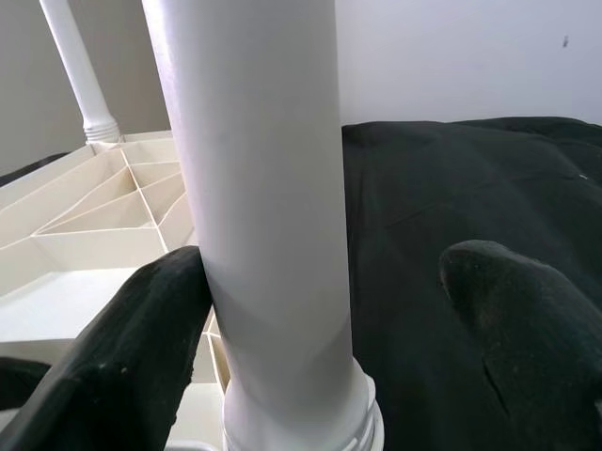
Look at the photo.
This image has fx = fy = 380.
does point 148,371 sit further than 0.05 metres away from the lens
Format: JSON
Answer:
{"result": true}
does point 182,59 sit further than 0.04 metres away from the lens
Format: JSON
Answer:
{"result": true}
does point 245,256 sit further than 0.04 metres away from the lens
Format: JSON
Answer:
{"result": true}
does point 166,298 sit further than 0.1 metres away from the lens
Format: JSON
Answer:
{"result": false}
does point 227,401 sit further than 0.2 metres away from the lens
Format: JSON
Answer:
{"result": false}
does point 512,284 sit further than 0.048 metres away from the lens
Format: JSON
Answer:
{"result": true}
